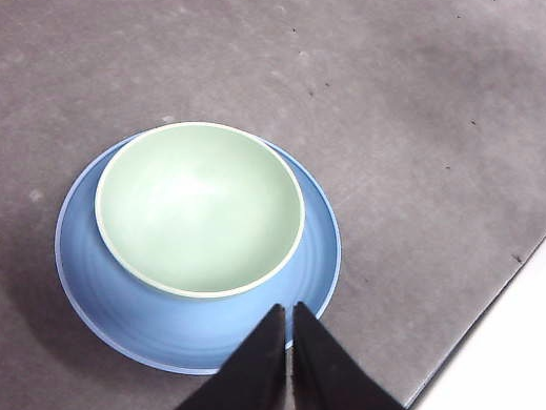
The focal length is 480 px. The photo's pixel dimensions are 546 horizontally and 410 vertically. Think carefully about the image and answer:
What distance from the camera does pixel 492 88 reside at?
55.0 centimetres

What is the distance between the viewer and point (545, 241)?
1.443 feet

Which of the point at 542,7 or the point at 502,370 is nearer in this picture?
the point at 502,370

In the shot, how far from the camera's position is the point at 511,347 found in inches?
14.74

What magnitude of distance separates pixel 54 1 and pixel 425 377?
473 mm

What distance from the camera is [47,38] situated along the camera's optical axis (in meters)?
0.444

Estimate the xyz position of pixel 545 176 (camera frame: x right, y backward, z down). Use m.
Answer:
(0.284, -0.491, -0.030)

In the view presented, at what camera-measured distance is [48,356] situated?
0.307m

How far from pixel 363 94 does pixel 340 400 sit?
45.1 centimetres

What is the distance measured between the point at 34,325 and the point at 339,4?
471 millimetres

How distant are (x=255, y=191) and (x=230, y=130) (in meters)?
0.052

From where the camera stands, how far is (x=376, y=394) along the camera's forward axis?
0.079 meters

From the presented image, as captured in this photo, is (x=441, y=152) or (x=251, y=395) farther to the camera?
(x=441, y=152)

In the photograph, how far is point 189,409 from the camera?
7.7cm

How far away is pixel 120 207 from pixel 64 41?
0.204 metres

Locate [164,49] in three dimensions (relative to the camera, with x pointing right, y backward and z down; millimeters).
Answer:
(-105, -469, -151)

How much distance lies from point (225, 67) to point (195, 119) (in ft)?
0.246

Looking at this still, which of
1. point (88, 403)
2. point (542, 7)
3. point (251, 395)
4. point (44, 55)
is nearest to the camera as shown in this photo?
point (251, 395)

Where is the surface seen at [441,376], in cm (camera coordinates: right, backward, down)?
(12.4, -35.0, 12.7)

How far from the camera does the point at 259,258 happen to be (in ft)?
1.151

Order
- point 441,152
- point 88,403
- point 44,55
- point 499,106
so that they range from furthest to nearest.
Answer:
point 499,106 → point 441,152 → point 44,55 → point 88,403

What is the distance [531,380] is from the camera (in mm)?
363

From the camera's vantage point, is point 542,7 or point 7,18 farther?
point 542,7
